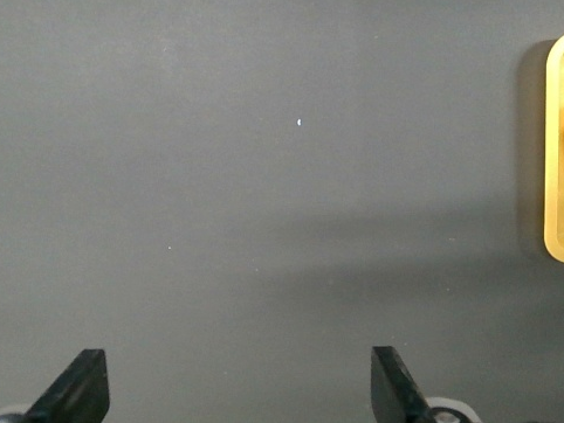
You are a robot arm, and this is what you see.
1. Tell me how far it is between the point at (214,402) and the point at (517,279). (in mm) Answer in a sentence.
In the real scene, the point at (214,402) and the point at (517,279) are separated by 419 mm, point to point.
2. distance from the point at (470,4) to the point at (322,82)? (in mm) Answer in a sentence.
From the point at (470,4) to the point at (322,82) it is 182 mm.
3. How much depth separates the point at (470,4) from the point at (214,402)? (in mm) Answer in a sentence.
The point at (214,402) is farther from the camera than the point at (470,4) by 102 mm.
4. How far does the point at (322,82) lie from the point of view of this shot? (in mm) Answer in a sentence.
The point at (322,82) is at a depth of 514 mm.
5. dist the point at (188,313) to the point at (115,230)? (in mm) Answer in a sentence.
A straight line from the point at (188,313) to the point at (115,230) would be 139 mm long.
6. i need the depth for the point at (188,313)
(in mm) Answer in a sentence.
The point at (188,313) appears at a camera distance of 573 mm.
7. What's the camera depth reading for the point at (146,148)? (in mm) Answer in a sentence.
Measured from the camera, the point at (146,148) is 527 mm away.
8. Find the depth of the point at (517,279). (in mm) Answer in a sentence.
From the lens, the point at (517,279) is about 569 mm away.
